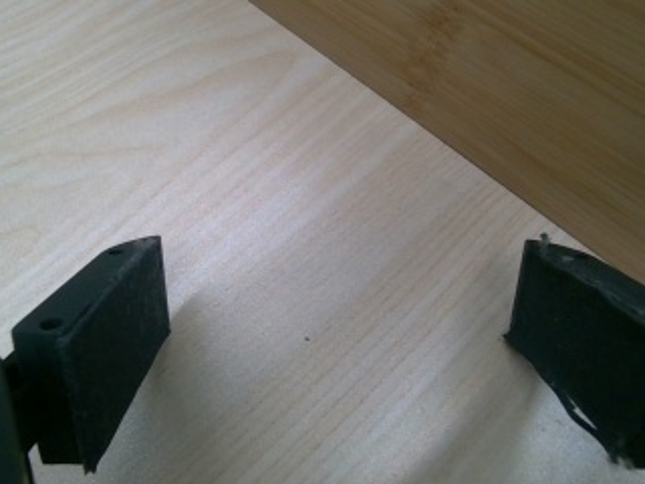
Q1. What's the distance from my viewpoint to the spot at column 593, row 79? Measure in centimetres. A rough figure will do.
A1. 9cm

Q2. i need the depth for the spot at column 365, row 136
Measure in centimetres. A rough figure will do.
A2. 13cm

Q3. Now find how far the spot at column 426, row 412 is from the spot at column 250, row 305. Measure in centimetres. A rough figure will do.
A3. 5cm

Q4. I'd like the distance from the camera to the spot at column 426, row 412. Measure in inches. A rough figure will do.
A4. 4in

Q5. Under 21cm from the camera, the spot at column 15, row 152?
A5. yep

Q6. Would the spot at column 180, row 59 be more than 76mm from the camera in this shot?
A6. yep

